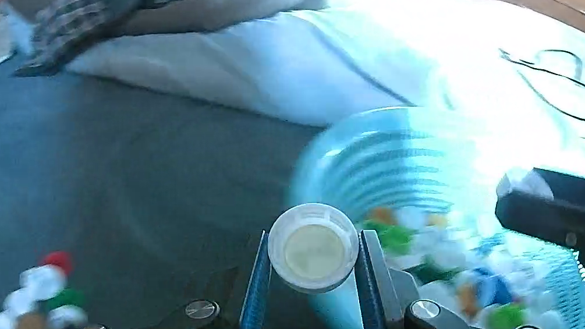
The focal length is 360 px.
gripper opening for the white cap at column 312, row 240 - 29 millimetres.
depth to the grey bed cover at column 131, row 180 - 389 millimetres.
